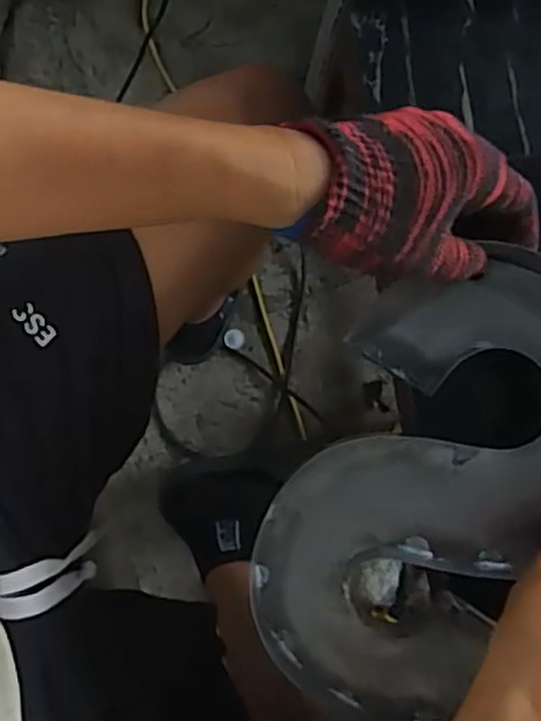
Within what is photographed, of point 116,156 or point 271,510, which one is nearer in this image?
point 116,156

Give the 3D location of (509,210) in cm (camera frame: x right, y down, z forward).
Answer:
(12.1, -7.7, 36.7)

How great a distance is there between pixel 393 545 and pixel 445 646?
0.180 feet

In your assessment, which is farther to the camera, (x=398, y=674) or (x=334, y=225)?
(x=398, y=674)

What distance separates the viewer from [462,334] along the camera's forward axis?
424 mm

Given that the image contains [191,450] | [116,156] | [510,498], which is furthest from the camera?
[191,450]

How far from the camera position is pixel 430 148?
13.18 inches

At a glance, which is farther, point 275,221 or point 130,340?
point 130,340

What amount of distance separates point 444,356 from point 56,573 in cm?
27.0

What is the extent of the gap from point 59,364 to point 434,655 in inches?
12.45

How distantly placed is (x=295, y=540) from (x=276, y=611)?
39mm

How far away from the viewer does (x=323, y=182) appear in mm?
314

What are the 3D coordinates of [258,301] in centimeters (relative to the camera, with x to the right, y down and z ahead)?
(-1.7, -8.5, 101.3)

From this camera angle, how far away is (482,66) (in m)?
0.433

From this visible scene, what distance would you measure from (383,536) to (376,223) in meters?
0.188

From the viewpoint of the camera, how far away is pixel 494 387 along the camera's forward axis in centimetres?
39.7

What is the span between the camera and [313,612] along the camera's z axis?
0.426 m

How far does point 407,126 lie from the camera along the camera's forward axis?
1.128ft

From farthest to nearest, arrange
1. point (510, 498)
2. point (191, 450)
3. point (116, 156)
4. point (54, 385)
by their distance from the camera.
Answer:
point (191, 450) → point (54, 385) → point (510, 498) → point (116, 156)

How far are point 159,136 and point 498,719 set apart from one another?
26.7cm

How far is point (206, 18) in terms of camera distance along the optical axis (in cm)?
102.0

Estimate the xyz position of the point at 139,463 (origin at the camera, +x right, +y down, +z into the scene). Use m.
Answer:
(-0.173, 0.131, 0.975)

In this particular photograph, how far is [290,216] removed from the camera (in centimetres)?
32.1
